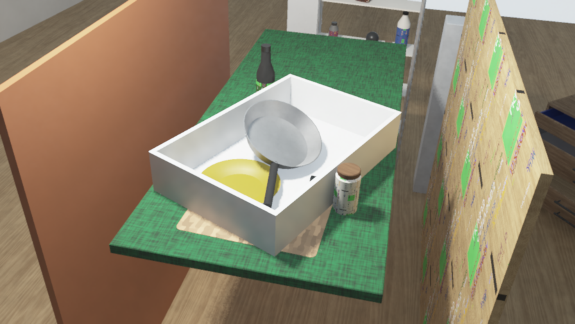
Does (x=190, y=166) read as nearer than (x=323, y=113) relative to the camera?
Yes

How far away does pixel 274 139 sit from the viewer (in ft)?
5.11

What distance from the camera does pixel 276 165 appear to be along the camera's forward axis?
144.1cm

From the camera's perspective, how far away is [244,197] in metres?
1.22

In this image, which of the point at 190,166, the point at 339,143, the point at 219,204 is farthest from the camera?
the point at 339,143

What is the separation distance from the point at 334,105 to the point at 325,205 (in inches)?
17.38

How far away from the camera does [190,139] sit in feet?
4.79

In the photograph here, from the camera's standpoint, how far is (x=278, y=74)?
6.730ft

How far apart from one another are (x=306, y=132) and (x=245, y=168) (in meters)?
0.23

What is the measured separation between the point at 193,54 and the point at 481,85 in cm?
107.4

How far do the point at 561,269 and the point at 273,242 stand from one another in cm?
187.6

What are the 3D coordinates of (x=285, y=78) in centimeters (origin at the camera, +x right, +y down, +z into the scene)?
(-0.5, -26.8, 174.5)

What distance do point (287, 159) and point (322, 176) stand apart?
251mm

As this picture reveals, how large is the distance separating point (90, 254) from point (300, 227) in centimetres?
64.3

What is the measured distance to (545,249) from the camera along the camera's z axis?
8.661ft

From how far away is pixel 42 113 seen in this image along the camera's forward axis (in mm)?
1225

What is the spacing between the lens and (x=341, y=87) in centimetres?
197.4

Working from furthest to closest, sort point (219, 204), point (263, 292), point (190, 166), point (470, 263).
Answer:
1. point (263, 292)
2. point (190, 166)
3. point (470, 263)
4. point (219, 204)

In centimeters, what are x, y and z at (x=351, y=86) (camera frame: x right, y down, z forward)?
(23.5, -27.5, 198.6)

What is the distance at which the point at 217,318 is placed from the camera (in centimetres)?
222.3

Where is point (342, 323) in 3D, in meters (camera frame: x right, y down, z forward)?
(0.224, 0.658, 2.223)

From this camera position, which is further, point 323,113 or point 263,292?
point 263,292
